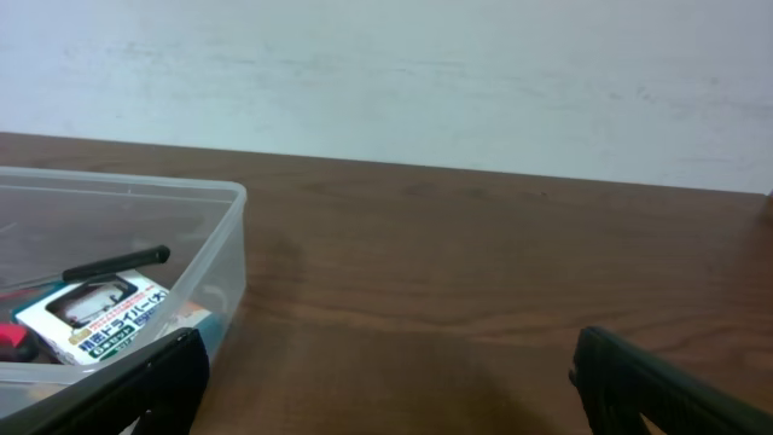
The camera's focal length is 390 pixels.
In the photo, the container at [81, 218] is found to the left of the gripper.
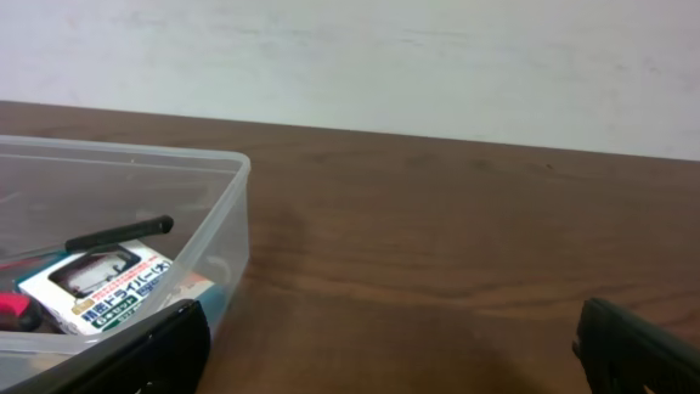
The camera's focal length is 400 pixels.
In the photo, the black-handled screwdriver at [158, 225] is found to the left of the gripper.
